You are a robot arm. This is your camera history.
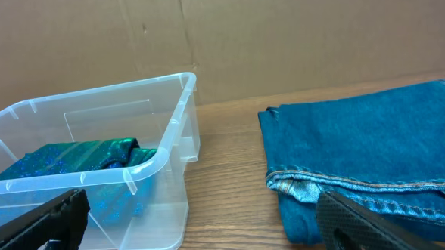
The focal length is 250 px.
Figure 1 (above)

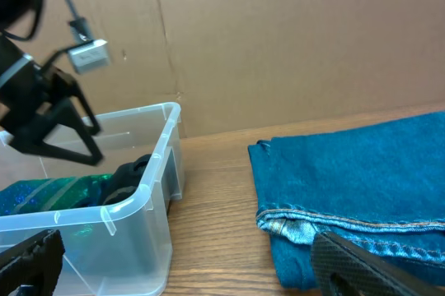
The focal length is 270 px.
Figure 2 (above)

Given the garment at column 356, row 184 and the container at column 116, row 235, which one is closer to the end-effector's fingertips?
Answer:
the container
